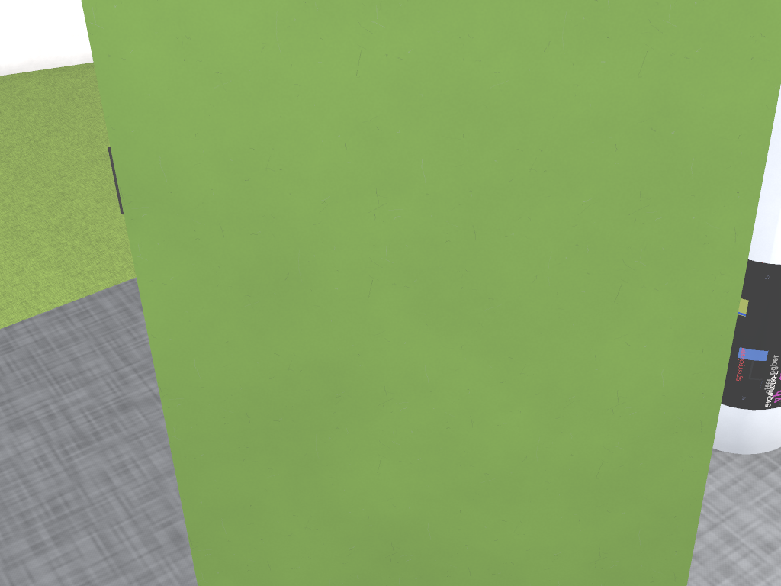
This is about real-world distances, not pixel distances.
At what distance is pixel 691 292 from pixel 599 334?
0.116ft

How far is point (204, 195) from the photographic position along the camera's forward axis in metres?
0.38

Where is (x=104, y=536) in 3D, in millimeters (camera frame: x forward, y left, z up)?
(727, 181, -154)

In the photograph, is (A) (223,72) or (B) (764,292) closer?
(A) (223,72)

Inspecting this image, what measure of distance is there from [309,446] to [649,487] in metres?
0.14

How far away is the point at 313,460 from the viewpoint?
1.492 feet

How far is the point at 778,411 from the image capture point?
0.75 m

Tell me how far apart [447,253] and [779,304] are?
371 millimetres

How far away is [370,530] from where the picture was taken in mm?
477

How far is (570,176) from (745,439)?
448mm

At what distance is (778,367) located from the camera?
724mm

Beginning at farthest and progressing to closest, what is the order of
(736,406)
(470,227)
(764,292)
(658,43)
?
(736,406)
(764,292)
(470,227)
(658,43)

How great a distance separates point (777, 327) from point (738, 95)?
386 mm

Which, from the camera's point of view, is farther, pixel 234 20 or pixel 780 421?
pixel 780 421

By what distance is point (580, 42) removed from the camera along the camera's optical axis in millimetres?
344

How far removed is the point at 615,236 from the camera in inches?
15.11

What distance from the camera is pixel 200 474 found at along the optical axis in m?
0.46

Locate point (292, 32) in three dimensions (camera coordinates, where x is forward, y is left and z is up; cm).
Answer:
(34.7, 3.0, 7.9)

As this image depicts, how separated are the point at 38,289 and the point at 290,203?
2.10 metres

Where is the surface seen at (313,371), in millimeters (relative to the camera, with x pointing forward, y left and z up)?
(427, 29, -29)

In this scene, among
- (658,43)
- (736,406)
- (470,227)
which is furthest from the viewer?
(736,406)

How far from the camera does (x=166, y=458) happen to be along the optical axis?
2.566 ft
